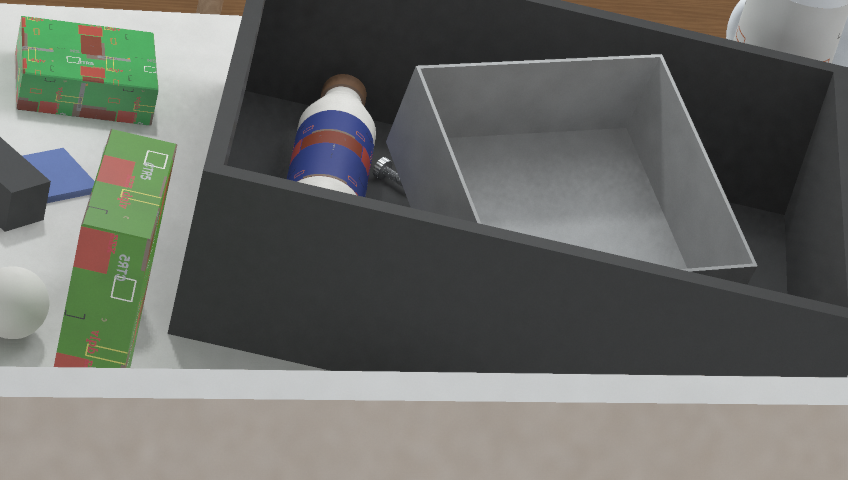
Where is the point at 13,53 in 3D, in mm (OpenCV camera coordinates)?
(-276, -125, 2135)

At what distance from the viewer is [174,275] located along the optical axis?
196.6cm

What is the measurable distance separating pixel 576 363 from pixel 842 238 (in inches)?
7.35

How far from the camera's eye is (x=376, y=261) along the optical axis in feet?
6.151

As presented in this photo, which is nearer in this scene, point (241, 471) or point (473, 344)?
point (241, 471)

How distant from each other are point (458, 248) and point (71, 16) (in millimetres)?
447

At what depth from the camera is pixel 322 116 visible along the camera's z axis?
2.057 metres

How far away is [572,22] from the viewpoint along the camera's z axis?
6.913ft

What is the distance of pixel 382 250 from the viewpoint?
1870mm

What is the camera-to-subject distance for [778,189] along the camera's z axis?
2166mm

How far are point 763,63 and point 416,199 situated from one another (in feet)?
0.875

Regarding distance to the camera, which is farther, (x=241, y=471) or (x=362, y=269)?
(x=362, y=269)

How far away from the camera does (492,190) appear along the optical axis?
2.049 m

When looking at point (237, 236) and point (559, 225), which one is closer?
point (237, 236)

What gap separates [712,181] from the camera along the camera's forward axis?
2.013m

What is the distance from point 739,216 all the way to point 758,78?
10.1cm

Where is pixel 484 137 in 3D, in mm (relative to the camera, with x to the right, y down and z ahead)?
(40, -67, 2078)
